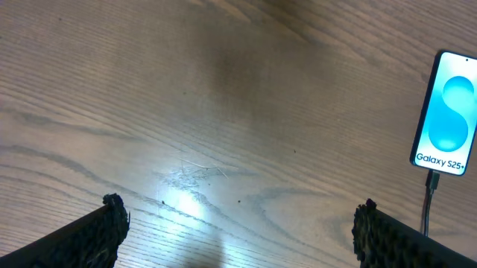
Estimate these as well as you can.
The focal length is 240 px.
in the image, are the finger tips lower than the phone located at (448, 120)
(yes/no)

Yes.

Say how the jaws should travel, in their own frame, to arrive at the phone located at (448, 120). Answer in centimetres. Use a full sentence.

In the gripper frame, the offset from the fingertips to the phone located at (448, 120) is 28.1 centimetres right, 5.3 centimetres down and 22.8 centimetres forward.

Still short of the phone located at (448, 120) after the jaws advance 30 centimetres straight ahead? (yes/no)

no

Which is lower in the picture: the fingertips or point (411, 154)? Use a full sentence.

In the picture, the fingertips appear lower than point (411, 154).

